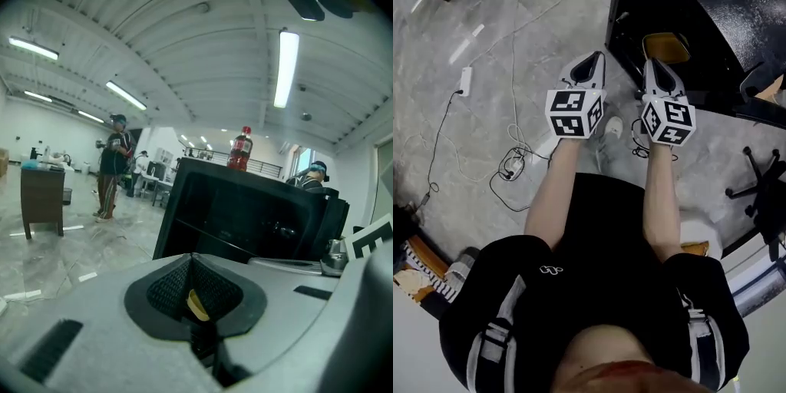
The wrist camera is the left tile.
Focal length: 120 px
Operator: How far into the scene is pixel 163,101, counting from the camera?
a. 3.4ft b. 7.1ft
Robot: b.
Operator: Compute the depth of pixel 137,187 in camera coordinates.
a. 10.0ft b. 36.6ft c. 5.2ft d. 19.1ft
Robot: a.
Operator: Could you estimate how far pixel 151,104 is from the camera?
a. 7.8ft b. 2.4ft c. 4.3ft
Robot: a.
Operator: Give me the range from the camera to pixel 181,126.
a. 42.4ft b. 9.4ft c. 19.9ft
Robot: b.
Operator: Find the depth of pixel 185,94.
a. 6.1ft b. 8.9ft
Robot: a.
Operator: Which object lies further away from the lens, pixel 127,222 or pixel 146,100?
a. pixel 127,222 b. pixel 146,100
Robot: b.
Operator: Pixel 181,126 and pixel 151,104: distance?
a. 2.0ft b. 3.3ft
Robot: b.
